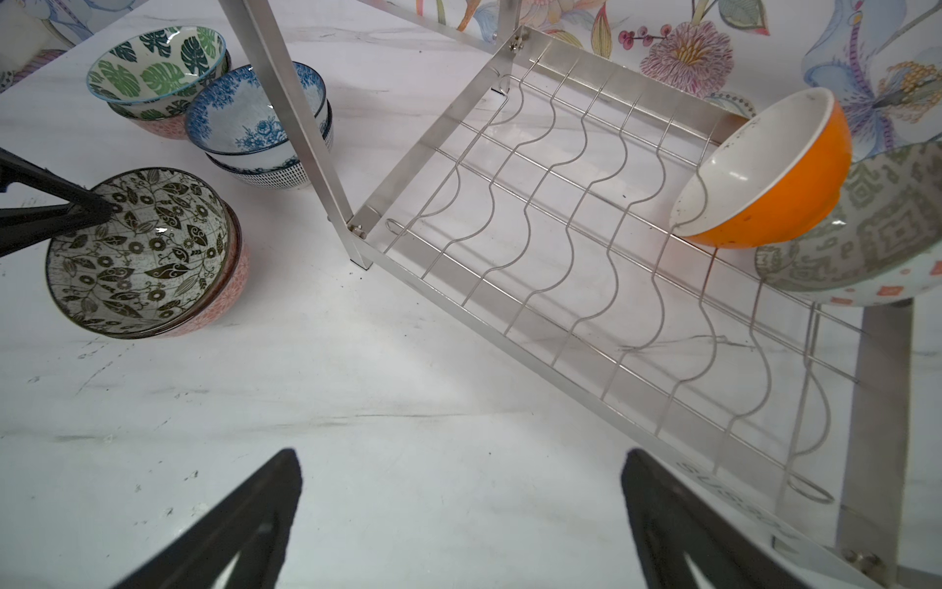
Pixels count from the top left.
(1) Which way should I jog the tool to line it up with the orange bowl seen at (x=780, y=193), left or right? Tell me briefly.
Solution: Hmm, right.
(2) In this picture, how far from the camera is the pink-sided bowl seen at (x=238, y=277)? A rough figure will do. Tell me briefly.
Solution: It's roughly 25 cm from the lens.
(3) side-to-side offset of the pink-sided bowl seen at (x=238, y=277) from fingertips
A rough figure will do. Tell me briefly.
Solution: Looks like 17 cm left.
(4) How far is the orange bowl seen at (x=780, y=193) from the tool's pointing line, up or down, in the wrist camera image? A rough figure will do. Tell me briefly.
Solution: Should be 4 cm up.
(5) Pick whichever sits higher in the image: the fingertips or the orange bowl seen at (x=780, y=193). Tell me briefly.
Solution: The orange bowl seen at (x=780, y=193) is higher in the image.
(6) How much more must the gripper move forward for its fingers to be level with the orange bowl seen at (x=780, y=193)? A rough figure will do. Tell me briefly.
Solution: Estimated 15 cm.
